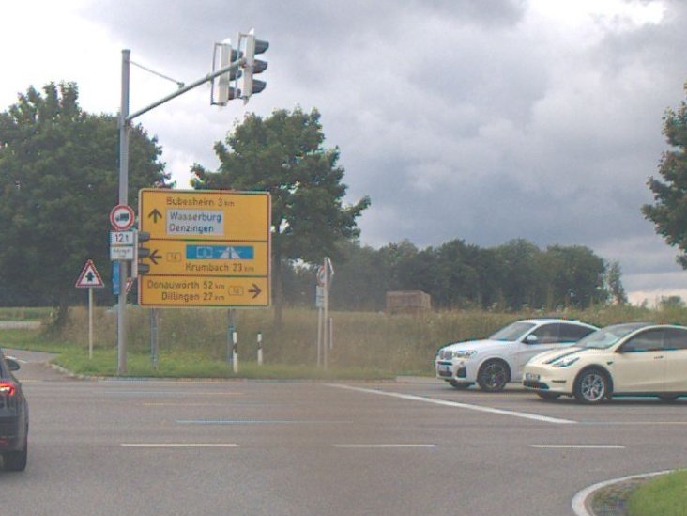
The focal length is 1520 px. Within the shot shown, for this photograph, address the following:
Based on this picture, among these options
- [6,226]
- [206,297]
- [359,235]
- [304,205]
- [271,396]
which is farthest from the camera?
[6,226]

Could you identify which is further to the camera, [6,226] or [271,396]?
[6,226]

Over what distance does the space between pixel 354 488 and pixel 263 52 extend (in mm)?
14844

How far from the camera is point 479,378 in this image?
35.4 m

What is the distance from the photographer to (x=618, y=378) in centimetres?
3201

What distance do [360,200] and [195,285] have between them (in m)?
20.0

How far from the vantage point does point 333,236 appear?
55635mm

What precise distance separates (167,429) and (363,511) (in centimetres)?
879

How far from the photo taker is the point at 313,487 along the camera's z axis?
52.5 ft

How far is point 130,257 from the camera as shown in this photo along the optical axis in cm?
3660

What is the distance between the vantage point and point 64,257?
65852 mm

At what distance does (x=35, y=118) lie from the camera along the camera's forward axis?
67.4m

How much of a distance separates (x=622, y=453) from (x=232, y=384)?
47.5ft

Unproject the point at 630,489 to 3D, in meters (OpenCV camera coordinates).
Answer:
(3.10, 2.41, 16.90)

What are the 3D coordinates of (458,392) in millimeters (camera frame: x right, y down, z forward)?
(2492, 2815, 33622)

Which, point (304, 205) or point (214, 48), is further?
point (304, 205)

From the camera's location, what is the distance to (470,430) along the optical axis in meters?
23.8

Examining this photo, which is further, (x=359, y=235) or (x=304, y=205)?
(x=359, y=235)

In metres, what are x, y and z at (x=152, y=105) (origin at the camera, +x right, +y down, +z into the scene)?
(-4.34, -3.31, 34.47)

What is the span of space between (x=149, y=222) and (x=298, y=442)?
17466 millimetres

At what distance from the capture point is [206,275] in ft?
125

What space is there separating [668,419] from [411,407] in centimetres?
460

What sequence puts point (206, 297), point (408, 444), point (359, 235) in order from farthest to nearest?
point (359, 235)
point (206, 297)
point (408, 444)
